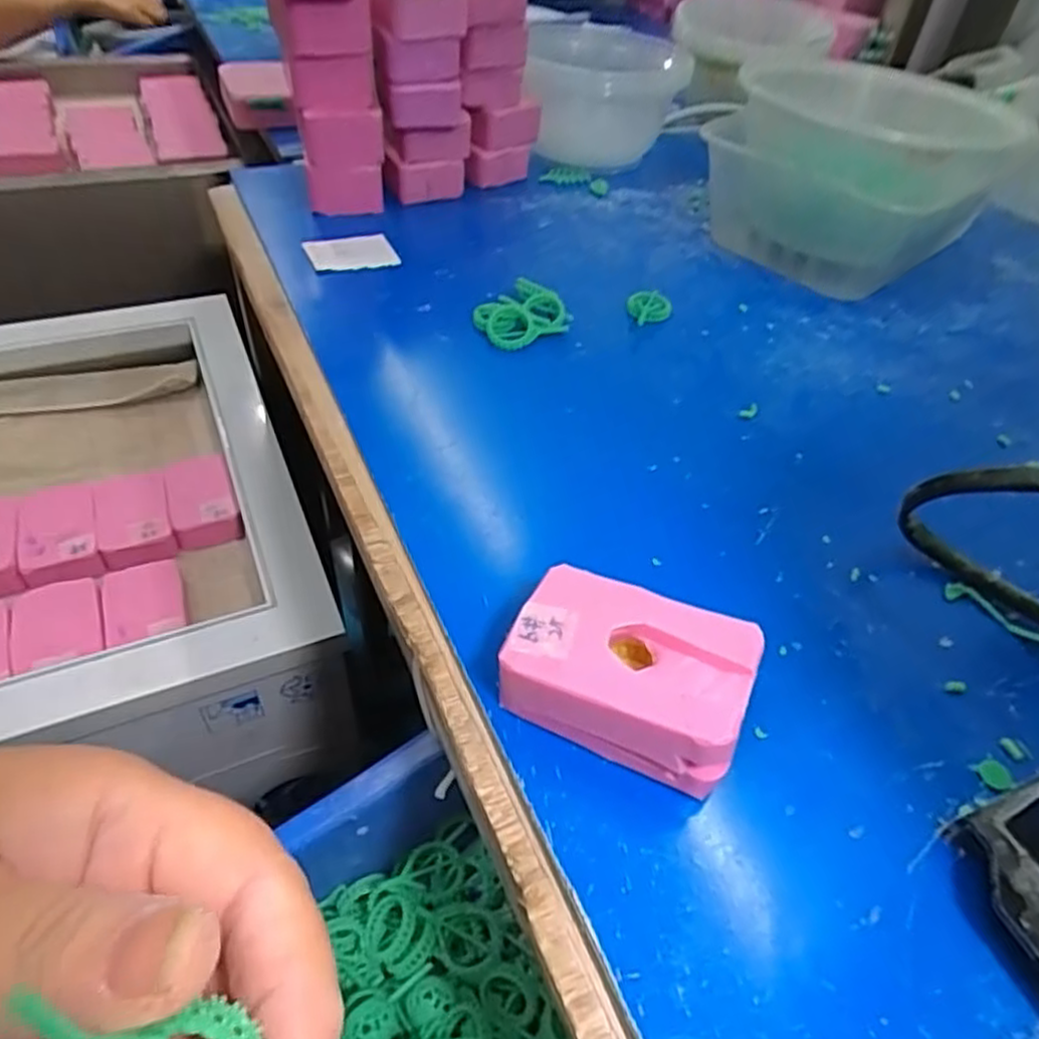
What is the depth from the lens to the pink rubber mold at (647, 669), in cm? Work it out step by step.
Edges: (503, 641), (744, 717)
Physical size parallel to the image plane ≈ 7.8 cm
Apparent size = √((744 − 503)² + (717 − 641)²) = 253 px
Focal length ≈ 720 px
Distance from the camera = focal length × physical size ÷ apparent size = 720 × 7.8 ÷ 253 = 22.2 cm
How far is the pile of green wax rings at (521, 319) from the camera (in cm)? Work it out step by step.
Edges: (487, 341), (557, 294)
Physical size parallel to the image plane ≈ 4.4 cm
Apparent size = √((557 − 487)² + (341 − 294)²) = 84 px
Distance from the camera = focal length × physical size ÷ apparent size = 720 × 4.4 ÷ 84 = 37.7 cm
